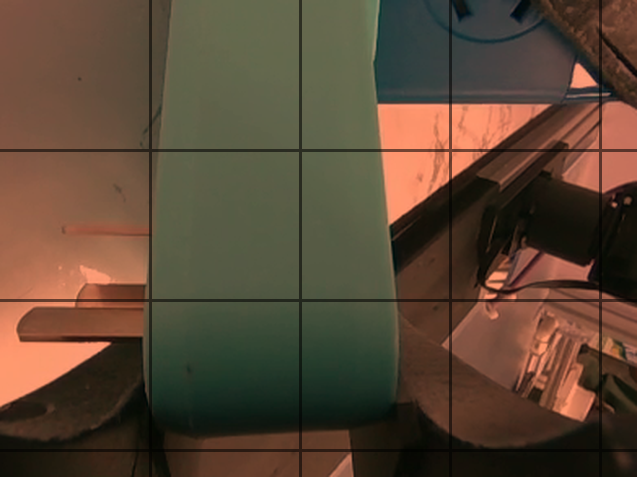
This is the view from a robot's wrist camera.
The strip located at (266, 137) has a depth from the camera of 8 cm.
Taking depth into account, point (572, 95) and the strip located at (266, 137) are 8 cm apart.
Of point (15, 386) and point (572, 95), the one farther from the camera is point (15, 386).
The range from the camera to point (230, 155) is 8 cm.
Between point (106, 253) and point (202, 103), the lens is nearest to point (202, 103).
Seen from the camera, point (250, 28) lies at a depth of 9 cm.
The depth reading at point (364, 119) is 9 cm.
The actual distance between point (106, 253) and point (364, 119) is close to 10 cm.
